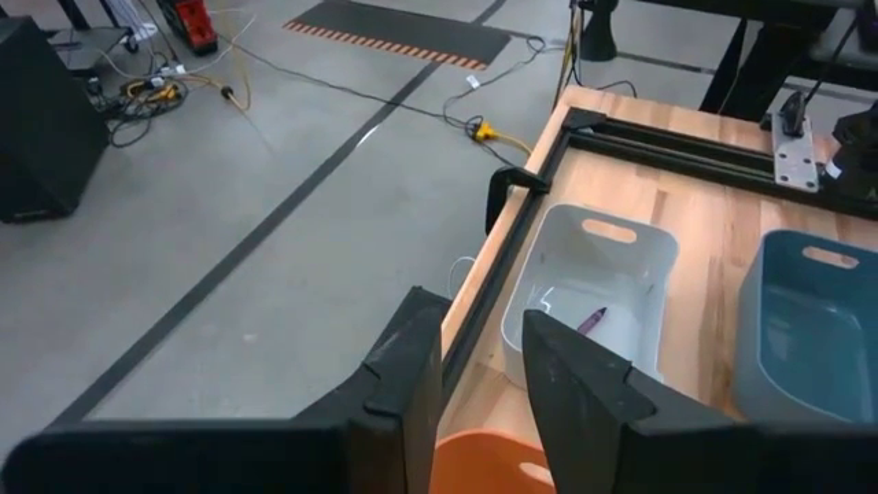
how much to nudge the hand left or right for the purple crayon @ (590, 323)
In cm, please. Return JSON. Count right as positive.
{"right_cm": 14.6}

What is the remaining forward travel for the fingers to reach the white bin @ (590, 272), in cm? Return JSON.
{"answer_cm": 38.4}

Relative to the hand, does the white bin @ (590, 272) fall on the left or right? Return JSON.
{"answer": "right"}

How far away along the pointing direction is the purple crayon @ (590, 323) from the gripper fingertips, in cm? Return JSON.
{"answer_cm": 32.2}

